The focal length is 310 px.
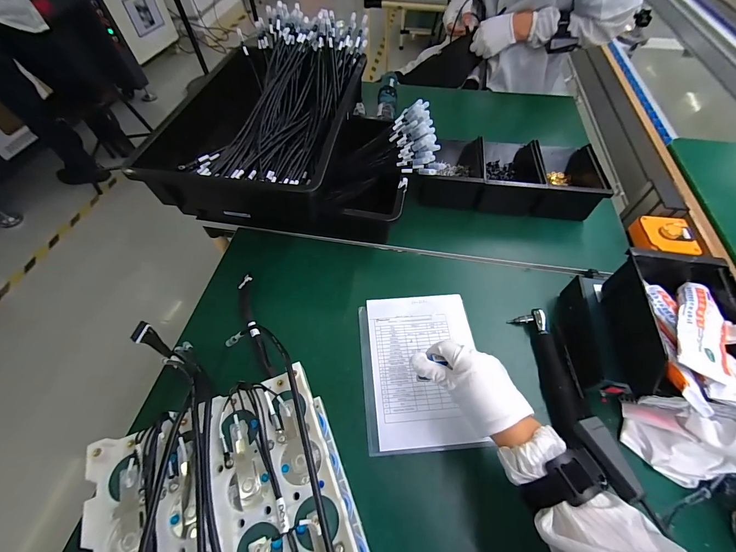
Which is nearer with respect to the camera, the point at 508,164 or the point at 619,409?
the point at 619,409

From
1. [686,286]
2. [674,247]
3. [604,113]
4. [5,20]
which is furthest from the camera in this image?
[5,20]

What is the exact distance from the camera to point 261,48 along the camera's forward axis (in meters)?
0.66

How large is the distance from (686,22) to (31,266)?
3479mm

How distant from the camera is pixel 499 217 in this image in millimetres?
611

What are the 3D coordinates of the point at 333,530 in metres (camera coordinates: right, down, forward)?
(-0.026, 0.189, 0.231)

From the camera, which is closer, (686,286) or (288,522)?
(288,522)

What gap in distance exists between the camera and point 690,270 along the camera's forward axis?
1.280ft

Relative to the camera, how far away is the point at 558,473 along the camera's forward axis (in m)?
0.27

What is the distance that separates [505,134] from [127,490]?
1.19 metres

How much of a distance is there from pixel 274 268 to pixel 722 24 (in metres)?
1.66

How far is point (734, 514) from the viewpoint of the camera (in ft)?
1.11

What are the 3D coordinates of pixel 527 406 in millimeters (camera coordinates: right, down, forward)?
(168, 138, 329)

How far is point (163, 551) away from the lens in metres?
0.22

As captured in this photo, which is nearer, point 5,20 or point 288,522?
point 288,522

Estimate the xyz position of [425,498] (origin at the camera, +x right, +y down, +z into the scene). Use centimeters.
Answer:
(6.7, 25.9, 36.3)

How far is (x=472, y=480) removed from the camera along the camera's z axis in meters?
0.36

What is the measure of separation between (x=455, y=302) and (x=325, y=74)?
0.52 meters

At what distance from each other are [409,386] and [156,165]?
0.51 metres

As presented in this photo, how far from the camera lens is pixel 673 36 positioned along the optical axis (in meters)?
1.25

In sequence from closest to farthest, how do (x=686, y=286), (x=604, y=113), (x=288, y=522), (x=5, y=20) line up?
1. (x=288, y=522)
2. (x=686, y=286)
3. (x=604, y=113)
4. (x=5, y=20)

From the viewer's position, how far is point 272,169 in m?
0.54

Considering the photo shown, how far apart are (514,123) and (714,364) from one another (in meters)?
0.91
